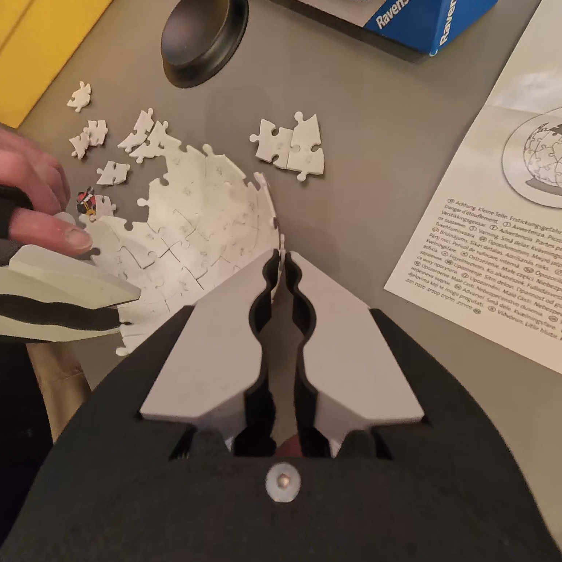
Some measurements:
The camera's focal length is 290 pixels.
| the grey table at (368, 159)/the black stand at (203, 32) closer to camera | grey table |
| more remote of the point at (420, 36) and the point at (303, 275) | point at (420, 36) |
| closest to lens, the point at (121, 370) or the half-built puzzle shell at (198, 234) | point at (121, 370) |
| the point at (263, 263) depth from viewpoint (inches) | 5 |
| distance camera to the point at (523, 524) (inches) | 2 |
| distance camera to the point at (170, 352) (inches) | 3 |
